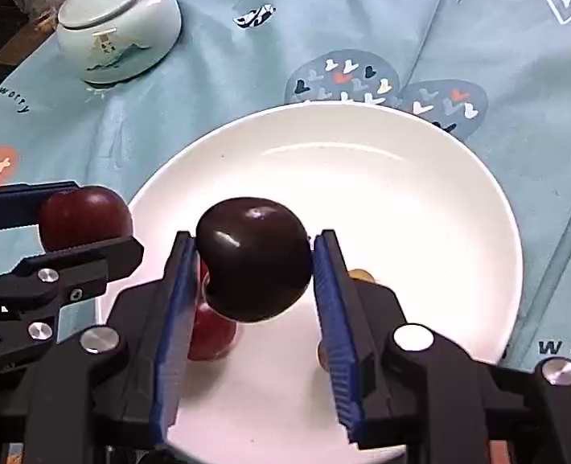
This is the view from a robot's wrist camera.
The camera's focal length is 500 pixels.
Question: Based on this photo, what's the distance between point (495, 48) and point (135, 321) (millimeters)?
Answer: 394 millimeters.

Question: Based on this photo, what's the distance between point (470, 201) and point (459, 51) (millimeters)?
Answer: 169 millimeters.

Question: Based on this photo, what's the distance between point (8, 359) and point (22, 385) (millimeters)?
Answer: 42 millimeters.

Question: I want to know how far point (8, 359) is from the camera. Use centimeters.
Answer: 10.9 centimeters.

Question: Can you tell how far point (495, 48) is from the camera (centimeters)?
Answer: 37.7 centimeters.

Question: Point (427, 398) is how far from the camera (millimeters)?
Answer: 70 millimeters.

